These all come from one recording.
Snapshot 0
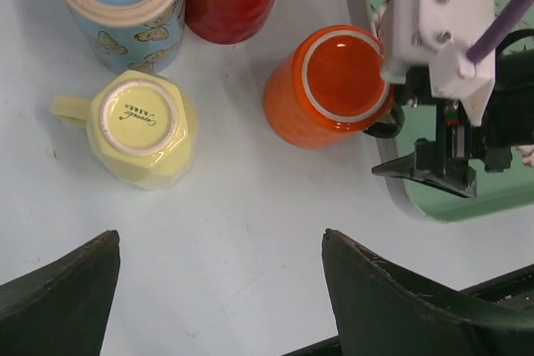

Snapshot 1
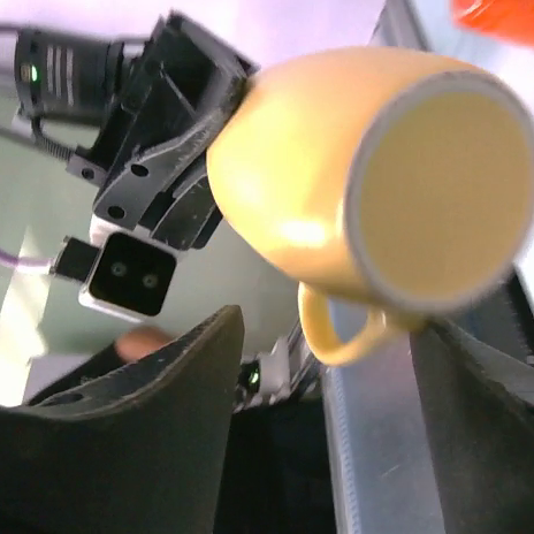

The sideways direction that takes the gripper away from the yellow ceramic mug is left.
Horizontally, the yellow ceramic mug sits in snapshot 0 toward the left.
